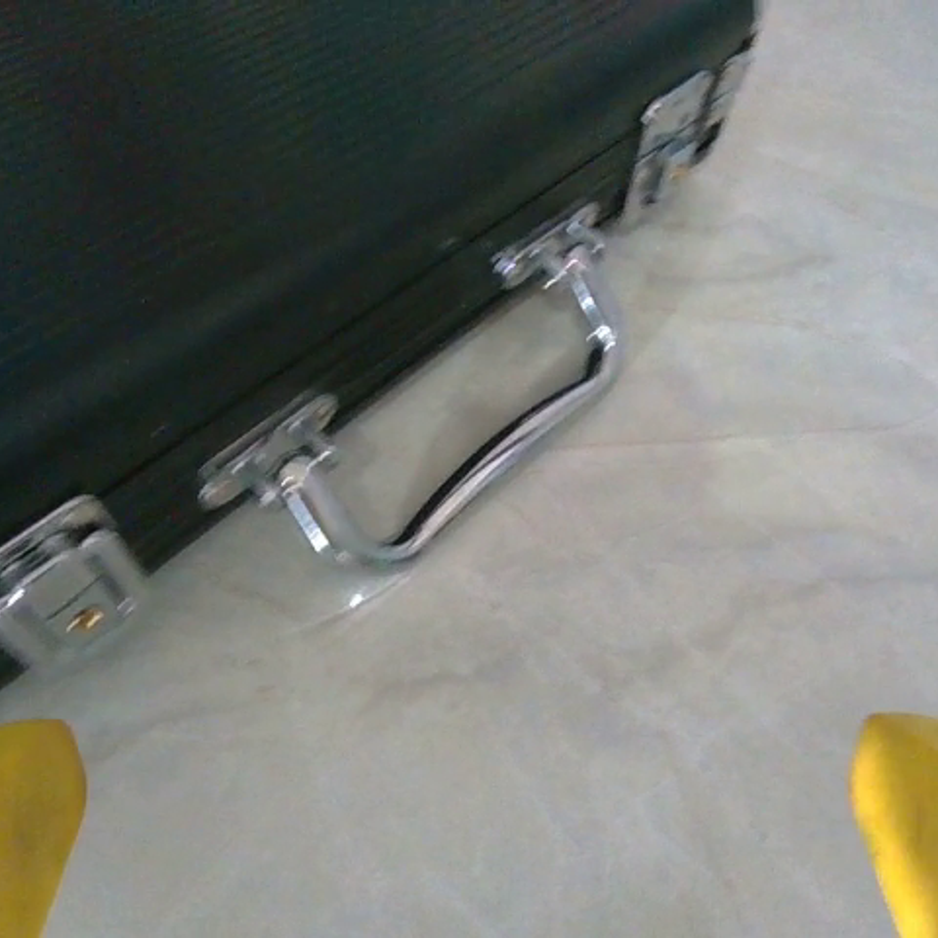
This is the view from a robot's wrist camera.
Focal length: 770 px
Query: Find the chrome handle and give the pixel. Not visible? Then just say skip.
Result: column 489, row 442
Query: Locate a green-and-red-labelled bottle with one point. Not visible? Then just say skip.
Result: skip
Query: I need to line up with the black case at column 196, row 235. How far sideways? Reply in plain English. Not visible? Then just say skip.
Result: To be in line with the black case at column 196, row 235, the fingertips should slide 50 millimeters left.
